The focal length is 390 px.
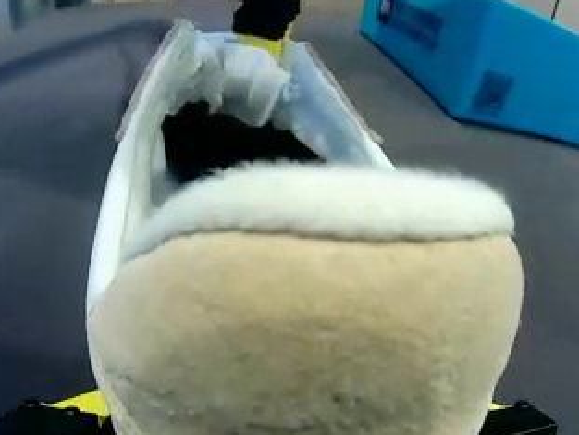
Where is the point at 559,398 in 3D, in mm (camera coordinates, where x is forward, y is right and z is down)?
(142, 134, 86)

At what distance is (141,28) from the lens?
0.52 m

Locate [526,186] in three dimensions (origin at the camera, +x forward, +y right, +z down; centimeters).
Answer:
(29.5, 20.6, -3.0)

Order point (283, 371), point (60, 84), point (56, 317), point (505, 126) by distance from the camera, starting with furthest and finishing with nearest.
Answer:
point (505, 126), point (60, 84), point (56, 317), point (283, 371)

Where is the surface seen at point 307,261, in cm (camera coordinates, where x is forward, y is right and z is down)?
(4.8, 0.2, 0.5)

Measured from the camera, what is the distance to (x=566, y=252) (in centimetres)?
23.3

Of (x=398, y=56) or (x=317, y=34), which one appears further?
(x=317, y=34)

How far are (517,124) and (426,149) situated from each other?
17.3 centimetres

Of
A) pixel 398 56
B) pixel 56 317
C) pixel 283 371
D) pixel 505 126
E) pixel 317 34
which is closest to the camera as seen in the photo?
pixel 283 371

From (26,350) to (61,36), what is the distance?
22.10 inches

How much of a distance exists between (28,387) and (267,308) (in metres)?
0.13

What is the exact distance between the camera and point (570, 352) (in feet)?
0.54

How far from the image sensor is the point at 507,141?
36.3cm

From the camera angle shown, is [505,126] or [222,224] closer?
[222,224]

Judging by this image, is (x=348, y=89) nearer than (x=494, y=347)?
No

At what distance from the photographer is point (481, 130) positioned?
37.0 cm

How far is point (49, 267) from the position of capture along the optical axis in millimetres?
164

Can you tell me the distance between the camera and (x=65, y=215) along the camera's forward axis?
19.3 centimetres

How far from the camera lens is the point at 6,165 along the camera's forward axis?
224 millimetres

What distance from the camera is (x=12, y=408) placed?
108 mm

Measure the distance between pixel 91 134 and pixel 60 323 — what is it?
0.559ft

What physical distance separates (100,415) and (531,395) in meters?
0.18

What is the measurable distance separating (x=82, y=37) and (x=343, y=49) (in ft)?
1.27
